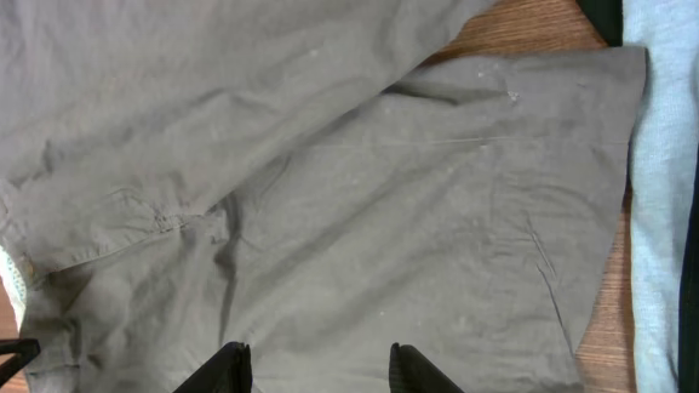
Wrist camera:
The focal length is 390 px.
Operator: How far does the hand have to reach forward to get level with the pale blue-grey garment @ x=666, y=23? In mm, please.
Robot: 122 millimeters
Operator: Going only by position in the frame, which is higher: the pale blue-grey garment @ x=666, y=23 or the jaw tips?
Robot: The pale blue-grey garment @ x=666, y=23
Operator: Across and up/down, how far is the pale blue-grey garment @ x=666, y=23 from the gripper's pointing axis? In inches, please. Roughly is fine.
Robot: Right 6 inches, up 3 inches
